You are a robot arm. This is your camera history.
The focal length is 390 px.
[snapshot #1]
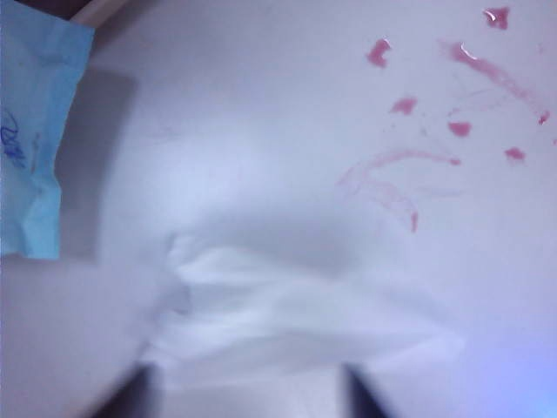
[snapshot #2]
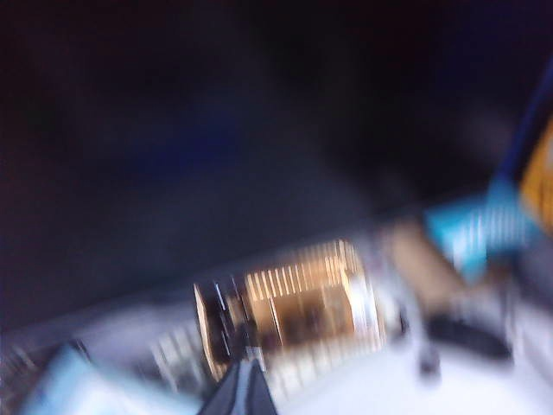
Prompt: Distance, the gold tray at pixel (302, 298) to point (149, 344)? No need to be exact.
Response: Around 22 centimetres.

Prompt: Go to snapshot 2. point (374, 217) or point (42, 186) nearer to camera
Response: Point (42, 186).

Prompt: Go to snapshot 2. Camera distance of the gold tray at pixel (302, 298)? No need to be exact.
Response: Around 53 centimetres.

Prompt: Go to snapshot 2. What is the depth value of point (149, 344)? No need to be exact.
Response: Around 55 centimetres.

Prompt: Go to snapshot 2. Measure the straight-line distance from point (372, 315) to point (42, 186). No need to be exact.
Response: Around 41 centimetres.

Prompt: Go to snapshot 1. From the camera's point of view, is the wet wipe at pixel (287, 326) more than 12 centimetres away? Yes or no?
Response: Yes.

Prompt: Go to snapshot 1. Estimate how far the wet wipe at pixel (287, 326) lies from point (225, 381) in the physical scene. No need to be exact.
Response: Around 5 centimetres.

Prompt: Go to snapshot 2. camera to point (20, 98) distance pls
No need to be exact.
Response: Around 23 centimetres.

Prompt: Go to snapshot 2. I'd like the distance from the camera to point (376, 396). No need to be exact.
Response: Around 51 centimetres.

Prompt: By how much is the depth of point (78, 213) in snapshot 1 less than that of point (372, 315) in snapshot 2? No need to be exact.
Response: 29 centimetres.

